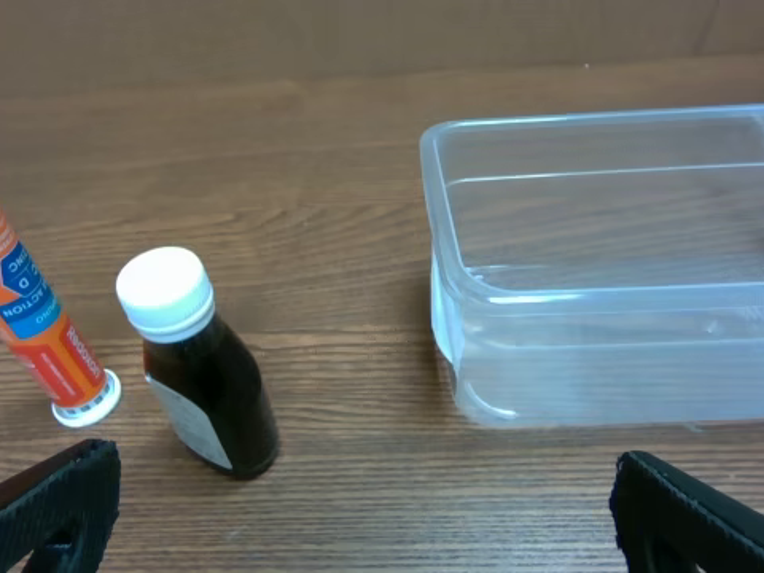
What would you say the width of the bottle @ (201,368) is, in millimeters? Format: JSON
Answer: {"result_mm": 38}
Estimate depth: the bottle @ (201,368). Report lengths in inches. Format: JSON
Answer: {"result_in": 7.5}
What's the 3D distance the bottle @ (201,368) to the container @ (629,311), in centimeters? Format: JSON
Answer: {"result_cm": 15.6}
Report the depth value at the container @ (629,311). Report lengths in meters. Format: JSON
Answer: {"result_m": 0.184}
